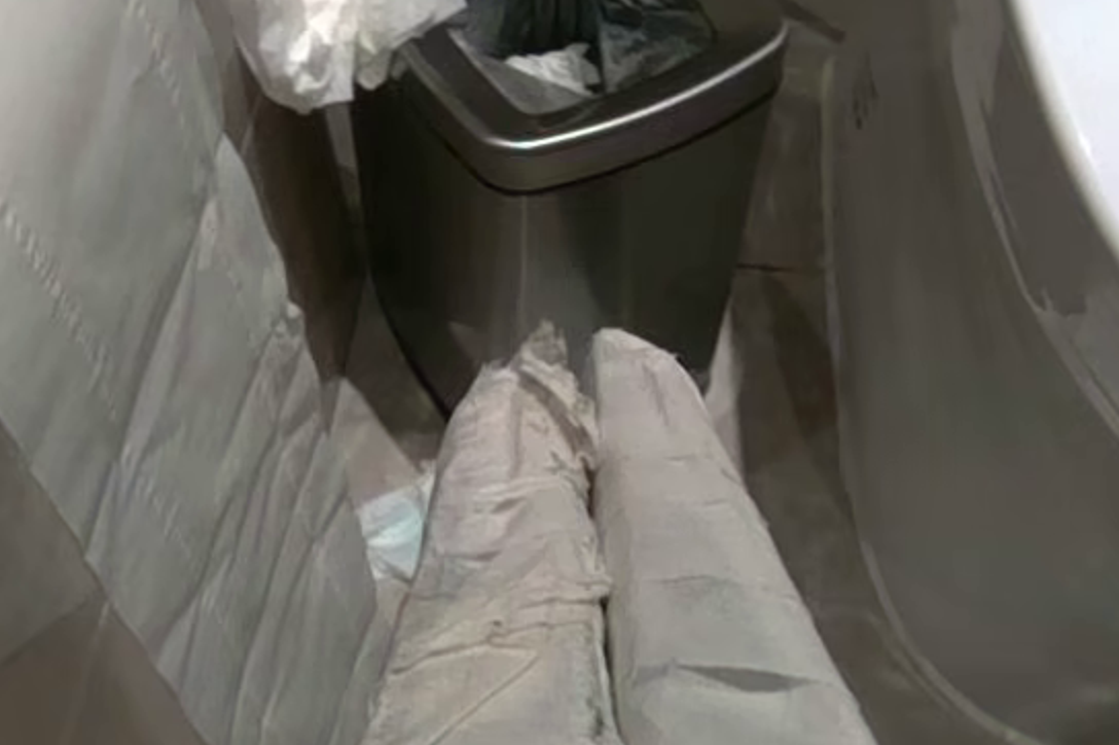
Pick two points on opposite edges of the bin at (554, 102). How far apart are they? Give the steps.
Physical size ≈ 21.9 cm
Edge pixels: (355, 125), (780, 77)
Size in the image = √((780 - 355)² + (125 - 77)²) = 428 px
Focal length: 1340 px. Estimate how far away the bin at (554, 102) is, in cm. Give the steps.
Distance = focal length × physical size / size in the image = 1340 × 21.9 / 428 = 68.6 cm
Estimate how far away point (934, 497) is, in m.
0.723
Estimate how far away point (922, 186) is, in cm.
72.9
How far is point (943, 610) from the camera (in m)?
0.745
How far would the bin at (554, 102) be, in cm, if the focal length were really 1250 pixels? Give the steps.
Distance = focal length × physical size / size in the image = 1250 × 21.9 / 428 = 64.0 cm
